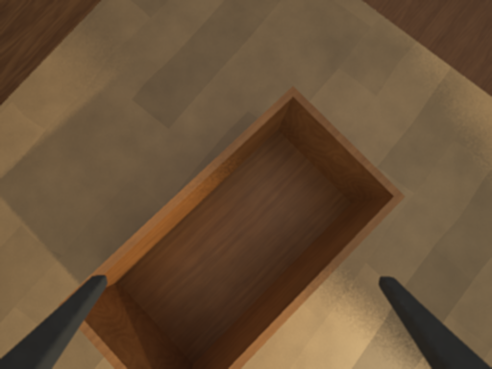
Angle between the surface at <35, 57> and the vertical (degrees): 0
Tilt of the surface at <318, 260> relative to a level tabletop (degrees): 90
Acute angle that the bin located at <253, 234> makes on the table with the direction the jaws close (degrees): 44
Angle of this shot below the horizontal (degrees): 83
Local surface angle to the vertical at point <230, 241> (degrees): 90
